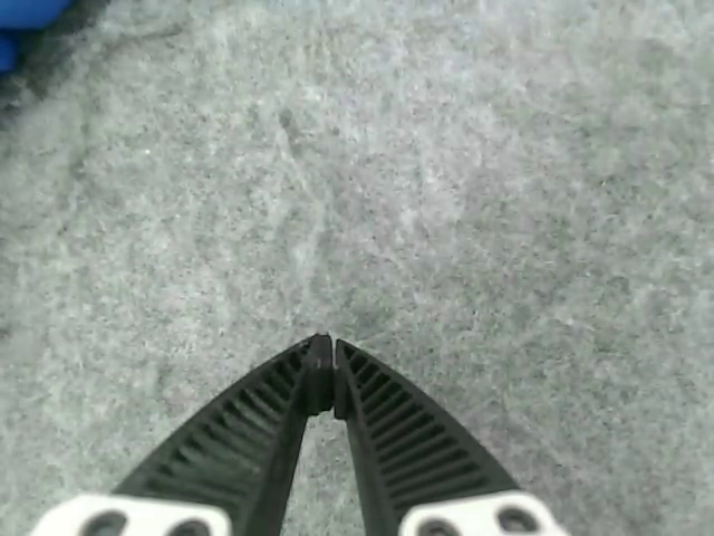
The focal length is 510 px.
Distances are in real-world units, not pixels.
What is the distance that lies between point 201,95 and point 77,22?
5.2 centimetres

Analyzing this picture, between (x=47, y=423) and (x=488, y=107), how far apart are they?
0.555 feet

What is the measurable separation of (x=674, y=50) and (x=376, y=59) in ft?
0.314

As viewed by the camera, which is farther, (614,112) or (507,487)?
(614,112)

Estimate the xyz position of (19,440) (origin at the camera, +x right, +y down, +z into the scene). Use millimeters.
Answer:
(-102, 55, 156)

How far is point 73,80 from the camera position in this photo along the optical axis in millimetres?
172

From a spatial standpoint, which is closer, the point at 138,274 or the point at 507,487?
the point at 507,487

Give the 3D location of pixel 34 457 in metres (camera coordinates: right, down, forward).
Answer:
(-0.097, 0.059, 0.155)

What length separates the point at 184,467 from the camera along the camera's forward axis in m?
0.086

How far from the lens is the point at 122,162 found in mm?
168

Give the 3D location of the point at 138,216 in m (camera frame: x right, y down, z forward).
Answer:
(-0.069, -0.015, 0.165)

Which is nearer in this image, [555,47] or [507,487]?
[507,487]

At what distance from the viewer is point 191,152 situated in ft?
0.548

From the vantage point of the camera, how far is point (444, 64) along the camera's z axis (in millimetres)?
166

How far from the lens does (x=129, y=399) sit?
6.14 inches

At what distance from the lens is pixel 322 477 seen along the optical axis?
14.9 centimetres

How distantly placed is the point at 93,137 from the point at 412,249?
0.112 meters

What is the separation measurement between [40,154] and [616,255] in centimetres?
18.7

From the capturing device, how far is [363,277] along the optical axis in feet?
0.517

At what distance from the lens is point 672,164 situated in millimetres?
157

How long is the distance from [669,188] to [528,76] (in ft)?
0.183
